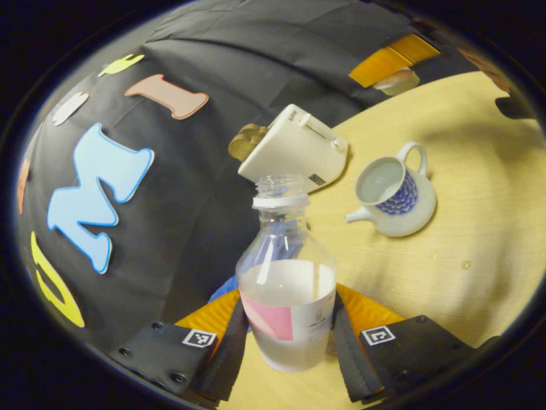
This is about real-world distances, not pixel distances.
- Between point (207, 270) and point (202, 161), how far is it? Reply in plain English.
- Best guess: 30.8cm.
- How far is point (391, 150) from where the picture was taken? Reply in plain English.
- That's 28.0cm.
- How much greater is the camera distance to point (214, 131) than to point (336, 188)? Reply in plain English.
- 7.6cm.
